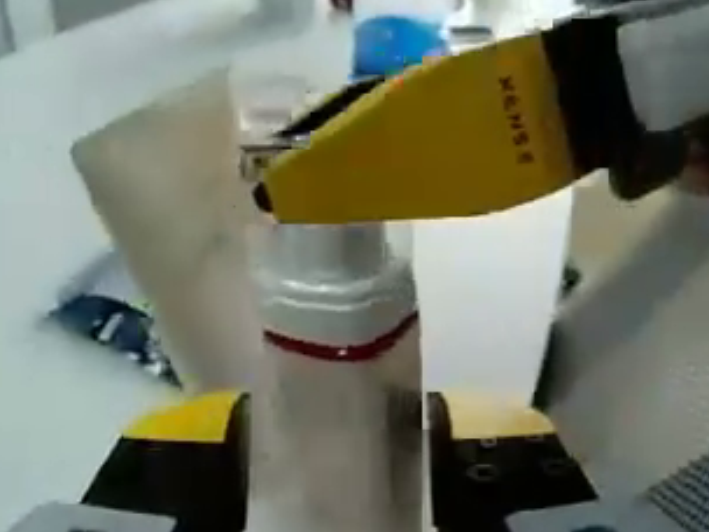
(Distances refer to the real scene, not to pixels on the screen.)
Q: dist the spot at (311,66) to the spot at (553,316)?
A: Approx. 506 mm.
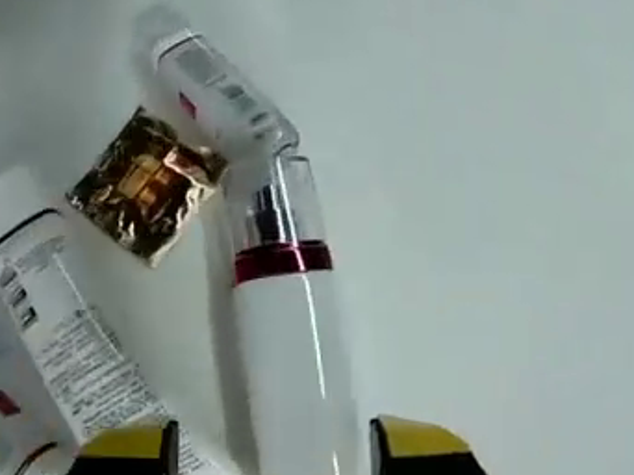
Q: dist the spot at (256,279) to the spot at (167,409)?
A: Approx. 74 mm.
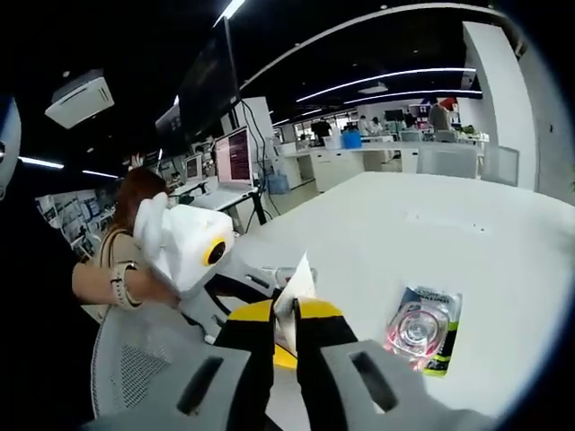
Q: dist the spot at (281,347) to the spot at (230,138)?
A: Approx. 768 mm.
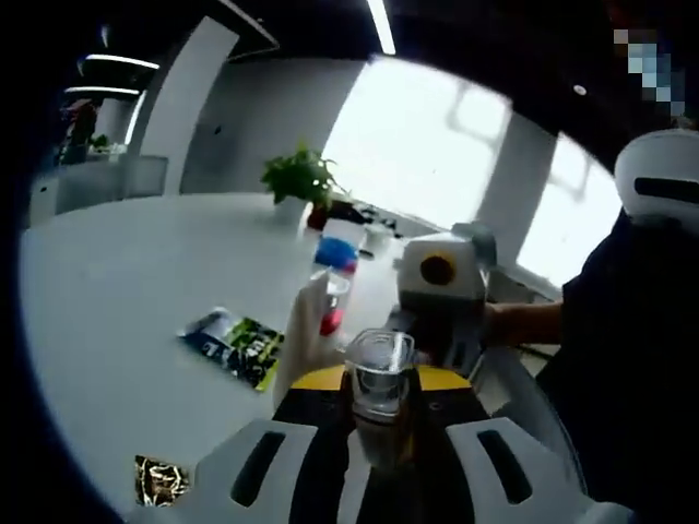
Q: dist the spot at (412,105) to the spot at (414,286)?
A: Approx. 2552 mm.
